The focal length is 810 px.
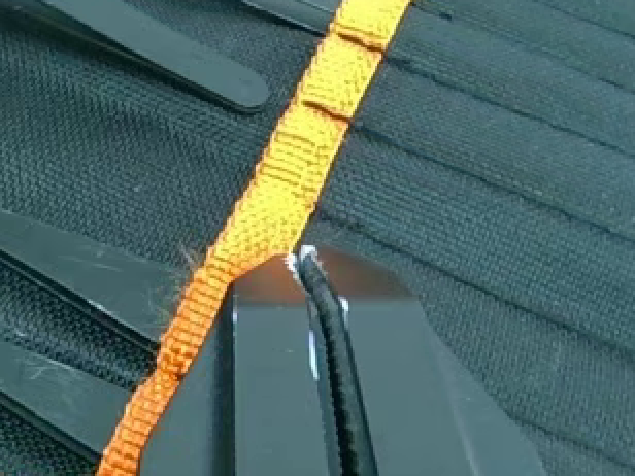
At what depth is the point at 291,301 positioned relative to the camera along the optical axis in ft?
0.26

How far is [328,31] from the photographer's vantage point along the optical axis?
128mm

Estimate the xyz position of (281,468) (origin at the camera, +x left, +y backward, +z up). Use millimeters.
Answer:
(3, -60, -17)

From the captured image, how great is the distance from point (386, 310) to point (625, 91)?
3.05 inches

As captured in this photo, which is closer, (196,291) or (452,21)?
(196,291)

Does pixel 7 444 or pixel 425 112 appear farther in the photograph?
pixel 425 112

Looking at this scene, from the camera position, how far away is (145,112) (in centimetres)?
11.9

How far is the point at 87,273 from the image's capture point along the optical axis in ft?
0.34

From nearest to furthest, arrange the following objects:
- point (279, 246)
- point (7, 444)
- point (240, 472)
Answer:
point (240, 472), point (7, 444), point (279, 246)

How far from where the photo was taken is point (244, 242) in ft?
0.36

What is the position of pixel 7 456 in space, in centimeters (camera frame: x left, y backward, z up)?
(3.5, -8.7, -2.4)

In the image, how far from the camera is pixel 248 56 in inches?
4.98

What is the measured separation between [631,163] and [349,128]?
40mm

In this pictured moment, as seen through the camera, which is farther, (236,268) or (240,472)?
(236,268)

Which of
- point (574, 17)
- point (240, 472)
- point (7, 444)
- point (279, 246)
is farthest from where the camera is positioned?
point (574, 17)

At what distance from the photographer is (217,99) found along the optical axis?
0.12 m

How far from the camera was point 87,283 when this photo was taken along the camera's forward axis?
0.10 meters

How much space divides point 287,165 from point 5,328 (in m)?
0.04

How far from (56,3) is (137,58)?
1.6 centimetres

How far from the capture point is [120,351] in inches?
3.97

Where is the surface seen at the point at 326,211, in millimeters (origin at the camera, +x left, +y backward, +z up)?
(-1, -115, 4)

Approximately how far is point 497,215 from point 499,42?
29mm

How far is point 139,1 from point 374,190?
0.05m
